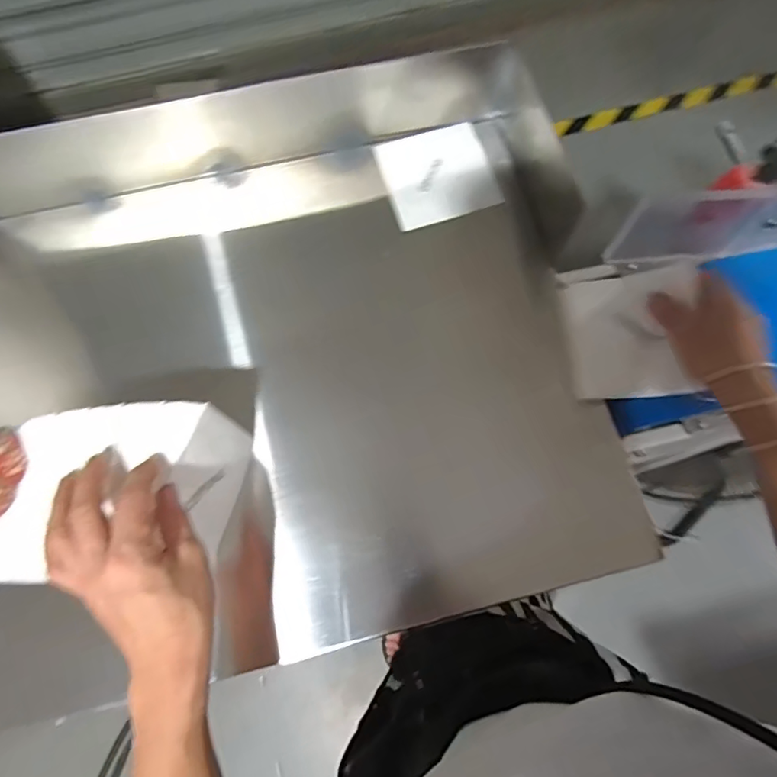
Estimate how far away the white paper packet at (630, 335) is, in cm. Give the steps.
Edges: (558, 293), (694, 293)
Real size ~ 13.7 cm
Size in the image = 694 - 558 = 136 px
Focal length ~ 530 px
Distance from the camera = focal length * real size / size in the image = 530 * 13.7 / 136 = 53.4 cm
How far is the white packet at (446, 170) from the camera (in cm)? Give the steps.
Edges: (387, 190), (488, 157)
Real size ~ 11.9 cm
Size in the image = sqrt((488 - 387)**2 + (190 - 157)**2) = 106 px
Distance from the camera = focal length * real size / size in the image = 530 * 11.9 / 106 = 59.5 cm
